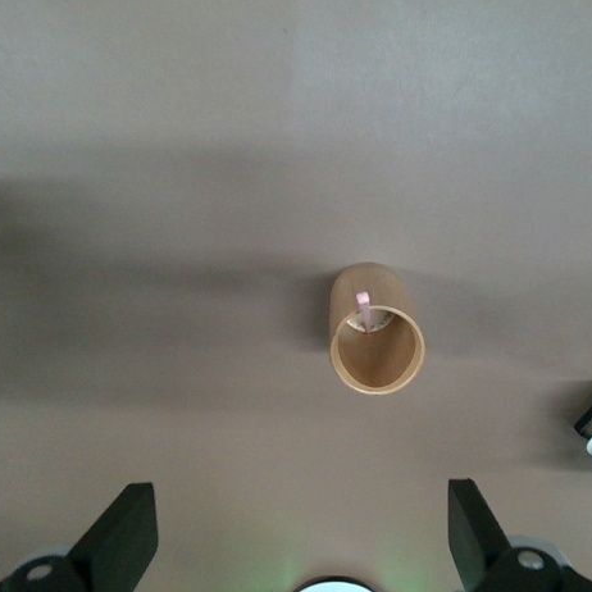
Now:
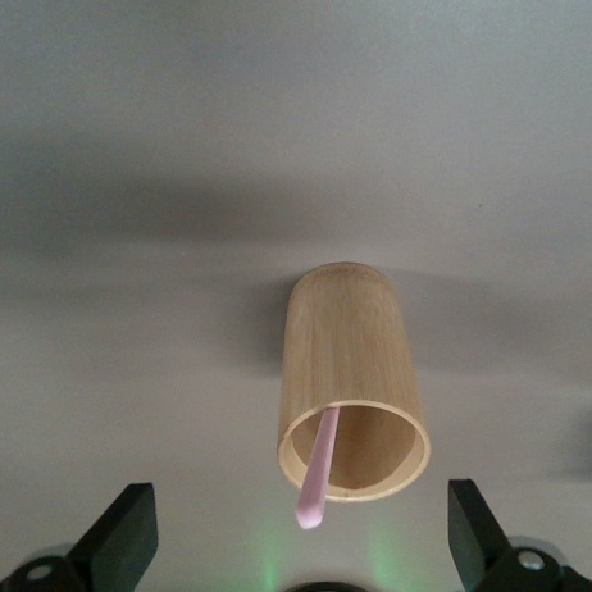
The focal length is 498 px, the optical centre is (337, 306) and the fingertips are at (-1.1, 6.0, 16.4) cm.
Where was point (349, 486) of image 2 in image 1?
[372, 385]
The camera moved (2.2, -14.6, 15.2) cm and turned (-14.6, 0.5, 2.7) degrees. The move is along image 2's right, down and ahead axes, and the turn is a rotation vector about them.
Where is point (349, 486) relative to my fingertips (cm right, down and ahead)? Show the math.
Match in image 1: (372, 385)
Lens distortion: small
With the camera's turn undone = (372, 385) rotated by (14.6, -0.5, -2.7) degrees = (368, 256)
Shift in y = 256 - 486 = -230 px
Pixels from centre = 256 - 306 = -50 px
Depth = (focal length * move down - pixels from centre * move ahead) / shift = (498 * (-14.6) - (-50) * 15.2) / (-230) = (-7270.8 - (-760)) / (-230) = -6510.8 / (-230) = 28.3 cm
Right of the camera = (x - centre x) * depth / focal length = (349 - 337) * 28.3 / 498 = 0.7 cm
Down from the camera = (y - centre y) * depth / focal length = (486 - 306) * 28.3 / 498 = 10.2 cm
From the fingertips = (right, down, depth) - fingertips = (0.7, 10.2, 28.3) - (-1.1, 6.0, 16.4) = (1.8, 4.2, 11.9) cm
Between the fingers? no
